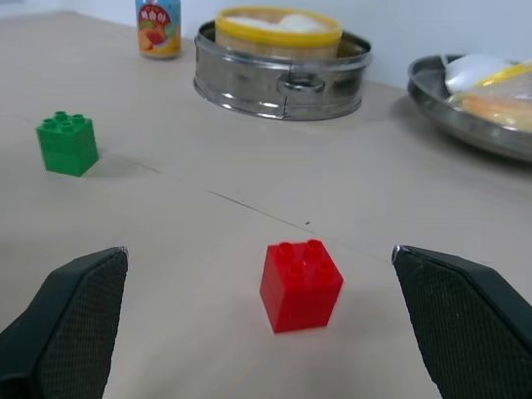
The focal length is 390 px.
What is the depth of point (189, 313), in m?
0.197
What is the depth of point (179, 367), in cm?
17.3
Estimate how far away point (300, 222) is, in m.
0.258
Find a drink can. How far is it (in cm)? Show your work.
Location: (159, 22)
Edges: (137, 22), (180, 22)
Span in pixels = 180 − 137 = 43 px
Actual span ≈ 5.9 cm
Distance from the camera = focal length × actual span / span in pixels = 390 × 5.9 / 43 = 53.5 cm
